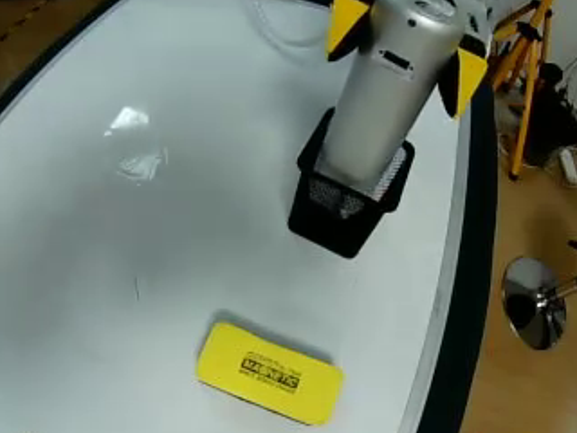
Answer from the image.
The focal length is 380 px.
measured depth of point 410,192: 40.1 cm
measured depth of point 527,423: 102.6 cm
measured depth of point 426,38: 16.9 cm
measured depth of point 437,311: 33.7 cm
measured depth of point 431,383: 30.7 cm
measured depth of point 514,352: 115.3 cm
